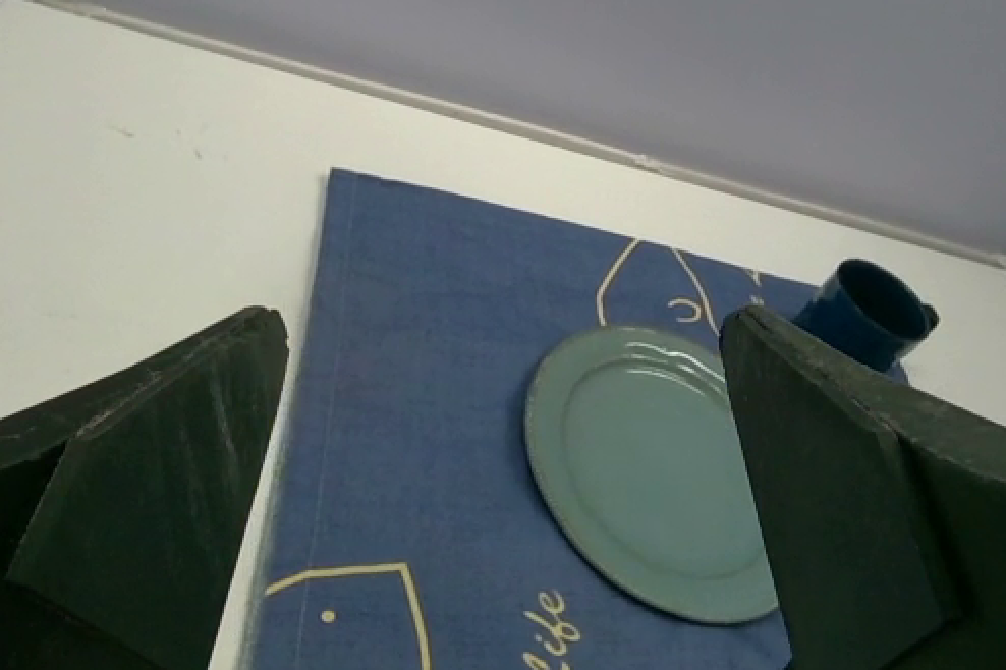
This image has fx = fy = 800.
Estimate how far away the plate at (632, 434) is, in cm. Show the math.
Real size: about 20.3 cm
Edge pixels: (605, 329), (672, 613)
Apparent size = sqrt((672 - 605)^2 + (613 - 329)^2) = 292 px
Depth = focal length * real size / apparent size = 800 * 20.3 / 292 = 55.6 cm
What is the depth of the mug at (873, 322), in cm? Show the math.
Real size: about 8.4 cm
Edge pixels: (825, 283), (909, 351)
Apparent size = sqrt((909 - 825)^2 + (351 - 283)^2) = 108 px
Depth = focal length * real size / apparent size = 800 * 8.4 / 108 = 62.2 cm
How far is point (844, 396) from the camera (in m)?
0.097
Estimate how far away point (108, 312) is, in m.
0.471
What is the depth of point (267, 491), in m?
0.433
